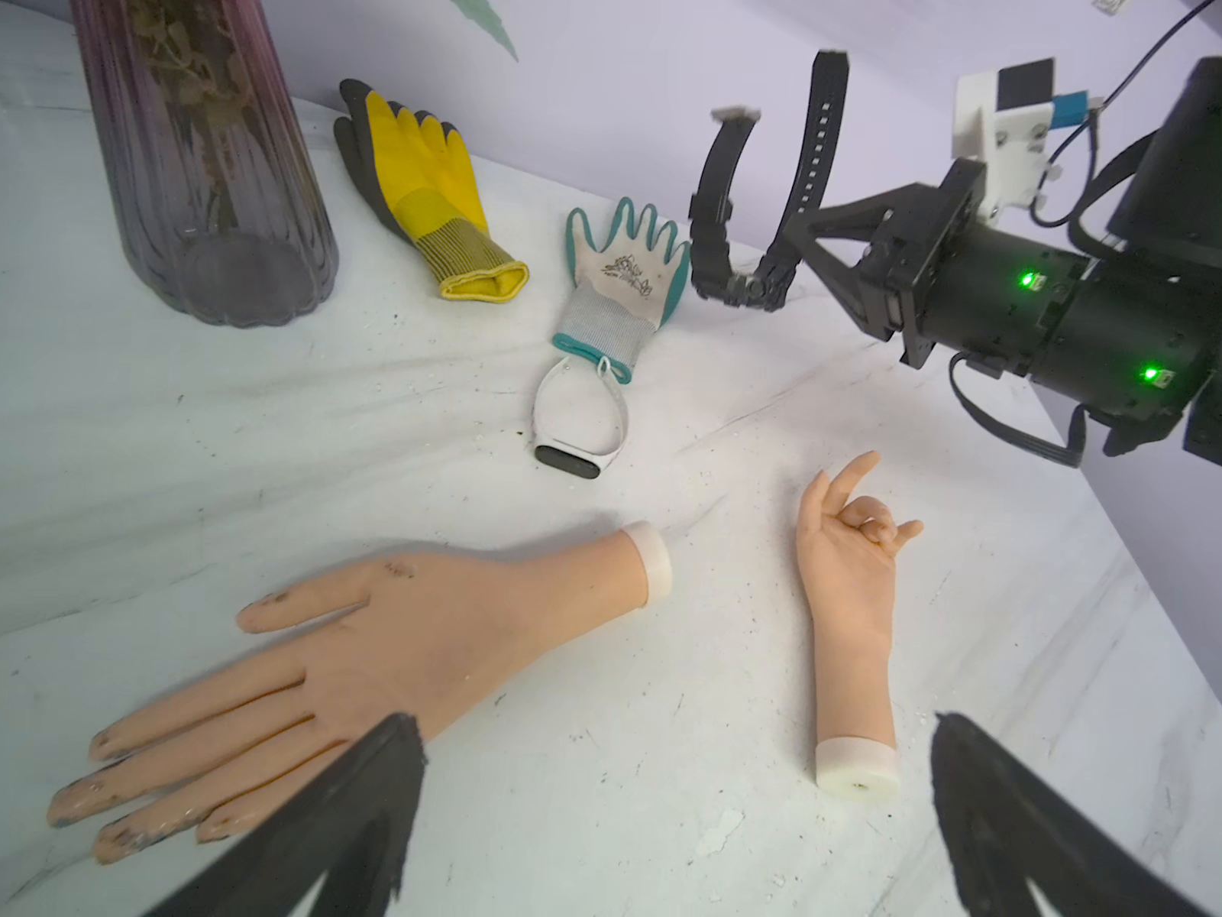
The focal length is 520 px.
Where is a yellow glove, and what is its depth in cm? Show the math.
Pixel: (405, 157)
Edges: (371, 89), (478, 300)
Span in pixels = sqrt((478 - 371)^2 + (300 - 89)^2) = 237 px
Real span ≈ 19.8 cm
Distance from the camera = focal length * real span / span in pixels = 520 * 19.8 / 237 = 43.4 cm
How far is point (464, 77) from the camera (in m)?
0.478
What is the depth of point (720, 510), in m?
0.401
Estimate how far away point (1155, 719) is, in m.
0.482
